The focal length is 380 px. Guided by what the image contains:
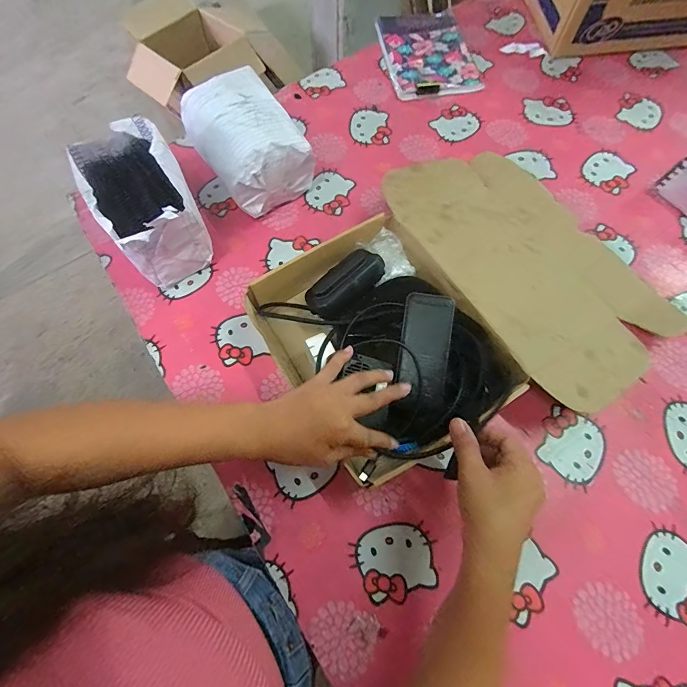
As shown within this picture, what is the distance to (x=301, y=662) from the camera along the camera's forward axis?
36.5 centimetres

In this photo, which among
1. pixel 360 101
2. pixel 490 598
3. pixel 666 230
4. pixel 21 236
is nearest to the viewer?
pixel 490 598

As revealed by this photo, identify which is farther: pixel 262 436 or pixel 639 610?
pixel 639 610

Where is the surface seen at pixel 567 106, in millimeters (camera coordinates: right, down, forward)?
(381, -405, 667)

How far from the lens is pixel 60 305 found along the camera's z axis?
1.447 meters

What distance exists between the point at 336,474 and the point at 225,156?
0.432 m

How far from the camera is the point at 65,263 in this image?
1486 millimetres

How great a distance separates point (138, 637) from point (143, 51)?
1.757 m

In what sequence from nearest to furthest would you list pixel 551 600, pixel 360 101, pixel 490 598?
pixel 490 598 → pixel 551 600 → pixel 360 101

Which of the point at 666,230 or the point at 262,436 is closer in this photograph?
the point at 262,436

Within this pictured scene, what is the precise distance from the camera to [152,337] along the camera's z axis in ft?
1.662

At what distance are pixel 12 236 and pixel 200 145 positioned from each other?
1.535 meters

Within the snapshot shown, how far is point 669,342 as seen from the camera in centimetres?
50.6

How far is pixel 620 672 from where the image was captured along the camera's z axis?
0.383m

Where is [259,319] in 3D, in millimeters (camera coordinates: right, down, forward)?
(-106, -30, 473)

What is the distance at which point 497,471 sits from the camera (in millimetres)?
328

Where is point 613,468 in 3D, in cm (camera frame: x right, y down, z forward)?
(30.9, 14.3, 44.9)

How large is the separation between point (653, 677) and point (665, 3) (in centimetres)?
93.3

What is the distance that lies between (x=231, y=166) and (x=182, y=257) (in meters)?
0.134

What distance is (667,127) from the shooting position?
648 millimetres

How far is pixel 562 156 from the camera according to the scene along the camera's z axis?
62.5 centimetres

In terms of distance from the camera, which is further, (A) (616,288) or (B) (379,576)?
(A) (616,288)

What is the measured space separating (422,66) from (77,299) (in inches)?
57.27
